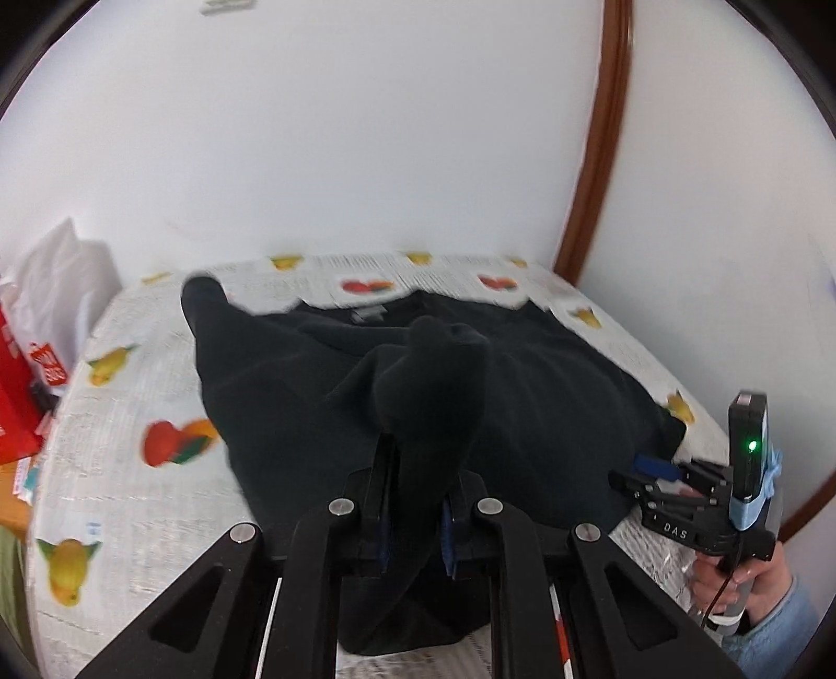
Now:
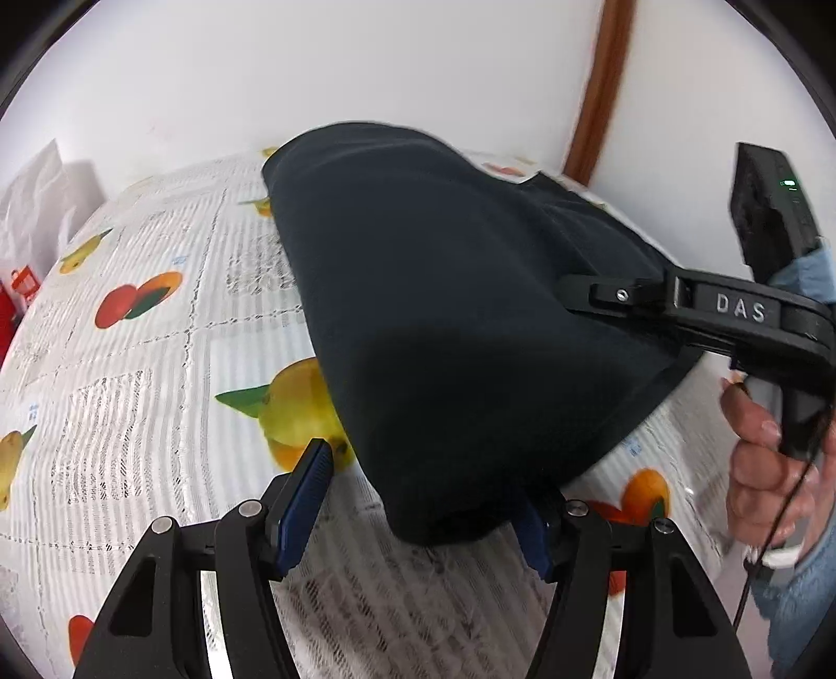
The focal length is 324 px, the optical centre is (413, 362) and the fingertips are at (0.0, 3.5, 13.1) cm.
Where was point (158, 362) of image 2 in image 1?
[216, 516]
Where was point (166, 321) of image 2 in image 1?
[216, 477]
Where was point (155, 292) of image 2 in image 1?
[198, 440]
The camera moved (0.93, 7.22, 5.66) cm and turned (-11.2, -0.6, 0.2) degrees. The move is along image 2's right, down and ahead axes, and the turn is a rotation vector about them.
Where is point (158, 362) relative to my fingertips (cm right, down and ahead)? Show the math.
In image 1: (216, 516)
Lens distortion: too large to triangulate
Estimated depth ≈ 14.1 cm
Right of the camera ≈ -14.5 cm
Down from the camera ≈ 0.0 cm
From the fingertips = (right, down, depth) - fingertips = (-14.5, 0.0, 14.1) - (0.0, 3.5, 13.1) = (-14.5, -3.5, 1.0) cm
Between the fingers? no
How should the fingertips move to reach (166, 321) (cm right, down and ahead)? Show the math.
In image 1: (216, 477)
Lens distortion: too large to triangulate
Estimated depth ≈ 16.0 cm
Right of the camera ≈ -15.6 cm
Down from the camera ≈ -2.6 cm
From the fingertips = (right, down, depth) - fingertips = (-15.6, -2.6, 16.0) - (0.0, 3.5, 13.1) = (-15.6, -6.1, 2.9) cm
Between the fingers? no
